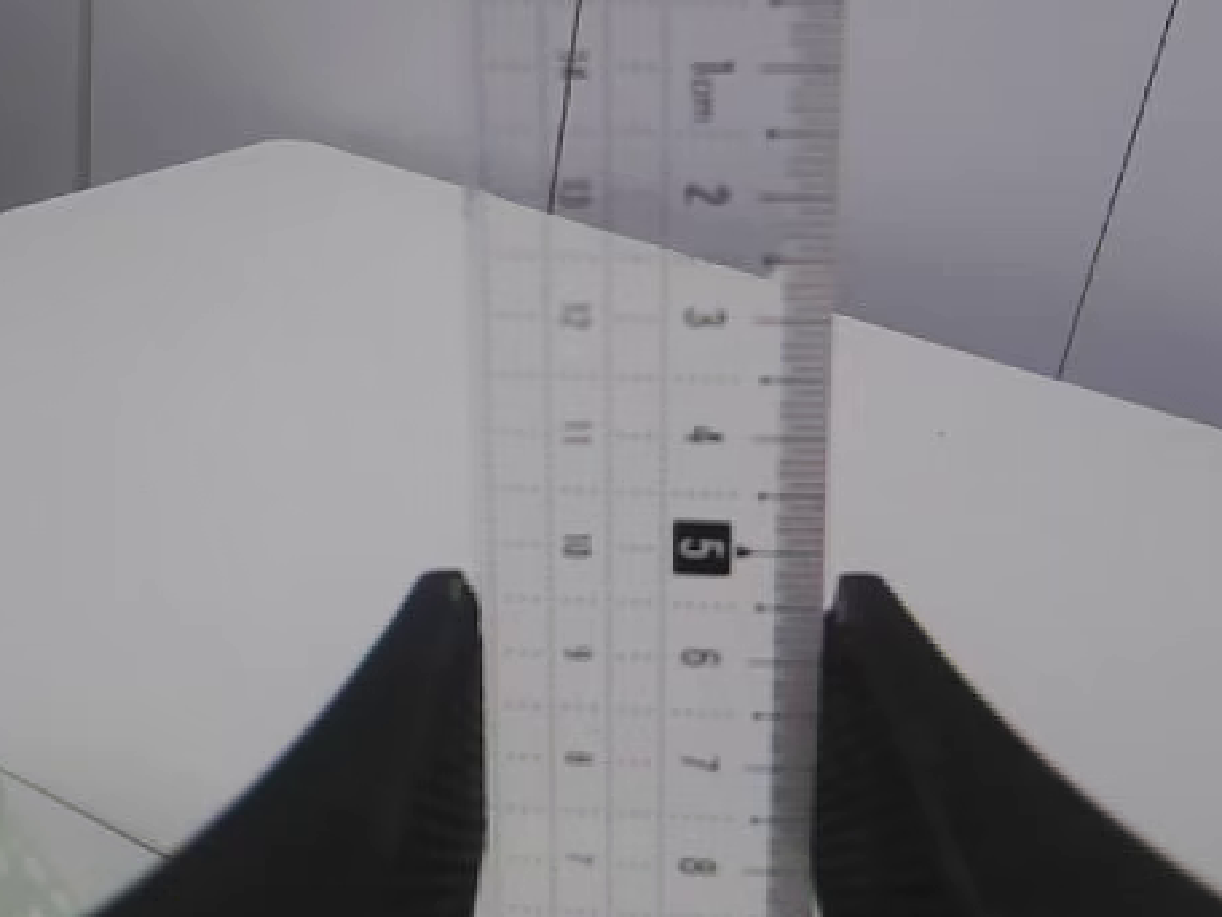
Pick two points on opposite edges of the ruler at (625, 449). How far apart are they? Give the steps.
Actual size: about 2.8 cm
Edges: (478, 449), (826, 449)
Apparent size = 826 - 478 = 348 px
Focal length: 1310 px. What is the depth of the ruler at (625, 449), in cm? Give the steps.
Depth = focal length * actual size / apparent size = 1310 * 2.8 / 348 = 10.5 cm
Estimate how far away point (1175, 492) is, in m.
0.70
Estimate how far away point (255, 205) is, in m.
0.92
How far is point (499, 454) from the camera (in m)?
0.11
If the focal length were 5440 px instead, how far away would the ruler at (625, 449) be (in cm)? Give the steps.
Depth = focal length * actual size / apparent size = 5440 * 2.8 / 348 = 43.8 cm
